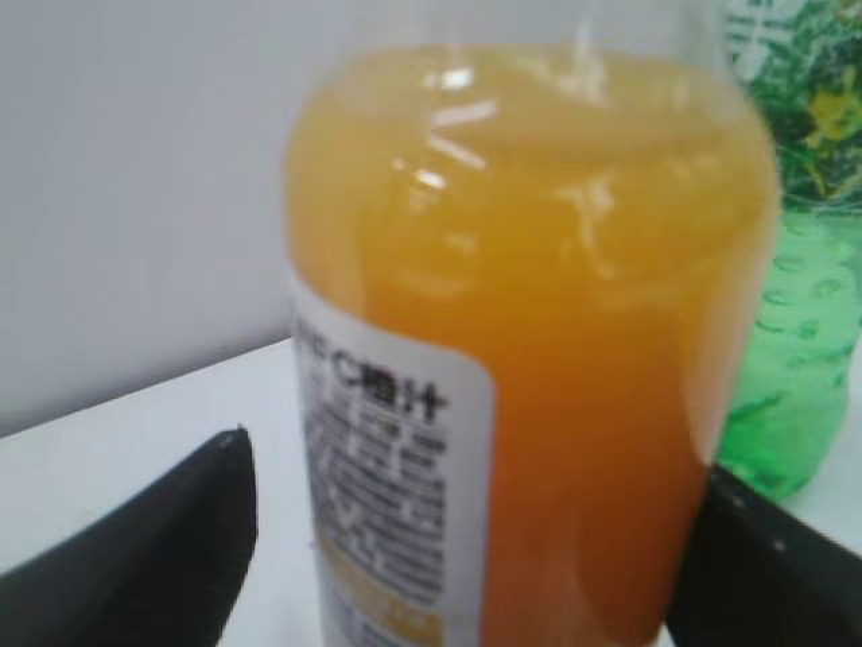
<question>left/right distance from the fingertips to the bottle at 798,47</question>
<answer>right: 7.1 cm</answer>
<question>What depth does the camera see the bottle at 798,47 at?</question>
<answer>13.5 cm</answer>
